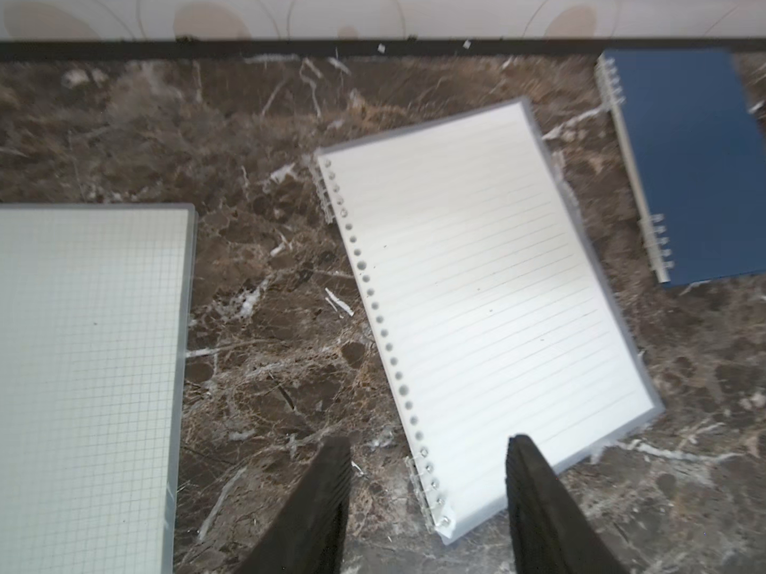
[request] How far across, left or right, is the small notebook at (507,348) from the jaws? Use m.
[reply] 0.060 meters right
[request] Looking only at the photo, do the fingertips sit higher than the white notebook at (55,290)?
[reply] no
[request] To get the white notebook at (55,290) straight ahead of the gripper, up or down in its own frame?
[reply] down
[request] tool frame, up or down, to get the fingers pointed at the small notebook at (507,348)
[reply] down
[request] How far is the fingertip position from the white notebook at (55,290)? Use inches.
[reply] 10.4 inches
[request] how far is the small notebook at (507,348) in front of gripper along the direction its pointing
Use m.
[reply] 0.146 meters
